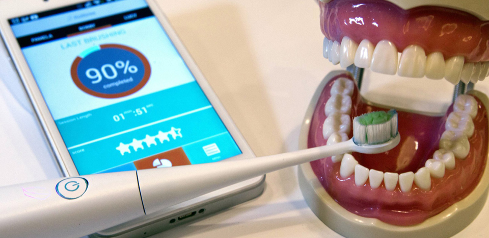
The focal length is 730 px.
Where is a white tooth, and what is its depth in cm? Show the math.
Position in the image: (384, 58)
Opposite edges: (384, 73), (385, 40)
Span in the image = √((385 - 384)² + (73 - 40)²) = 33 px
True span ≈ 1.1 cm
Depth = focal length × true span / span in the image = 730 × 1.1 / 33 = 24.3 cm
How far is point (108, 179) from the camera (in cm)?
24.3
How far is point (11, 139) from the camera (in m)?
0.310
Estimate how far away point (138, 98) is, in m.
0.312
